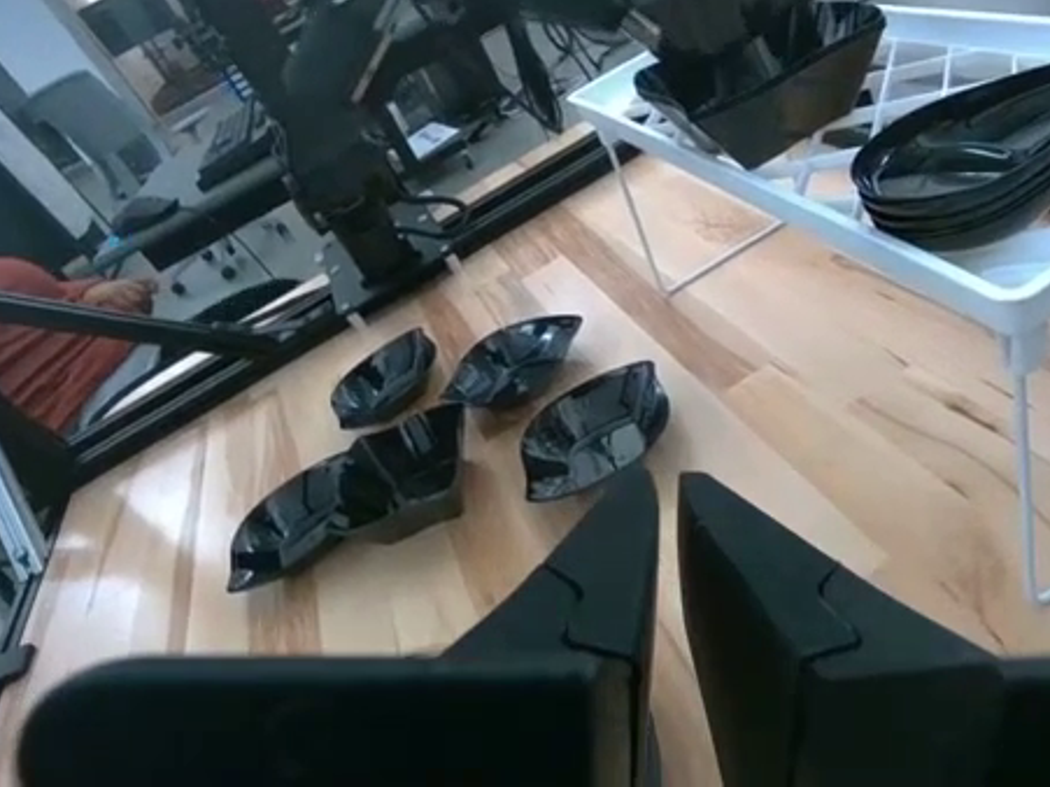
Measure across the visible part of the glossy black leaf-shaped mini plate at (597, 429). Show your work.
Real size ≈ 9.0 cm
Edge pixels: (524, 470), (664, 392)
Apparent size = √((664 − 524)² + (470 − 392)²) = 160 px
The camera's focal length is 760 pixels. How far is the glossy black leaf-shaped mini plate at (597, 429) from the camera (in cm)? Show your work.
Depth = focal length × real size / apparent size = 760 × 9.0 / 160 = 42.8 cm
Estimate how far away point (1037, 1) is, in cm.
275.8
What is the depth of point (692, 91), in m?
0.31
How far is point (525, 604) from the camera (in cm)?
6.6
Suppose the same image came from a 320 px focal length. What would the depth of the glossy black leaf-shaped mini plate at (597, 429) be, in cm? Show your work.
Depth = focal length × real size / apparent size = 320 × 9.0 / 160 = 18.0 cm
